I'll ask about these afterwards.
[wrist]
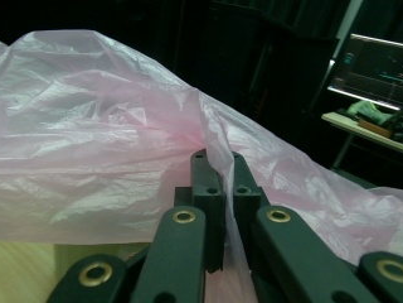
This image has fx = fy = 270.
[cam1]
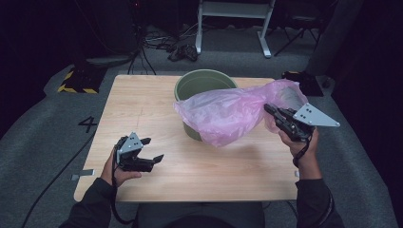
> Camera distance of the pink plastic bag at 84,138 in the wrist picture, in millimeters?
About 143 millimetres
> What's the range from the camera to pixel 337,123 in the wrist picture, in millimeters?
About 1412 millimetres
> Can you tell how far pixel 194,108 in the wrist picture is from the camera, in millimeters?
About 150 millimetres
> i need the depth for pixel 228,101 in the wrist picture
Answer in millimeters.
About 1633 millimetres
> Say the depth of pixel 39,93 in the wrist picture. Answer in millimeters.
About 165 millimetres
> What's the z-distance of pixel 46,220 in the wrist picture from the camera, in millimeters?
About 120 millimetres
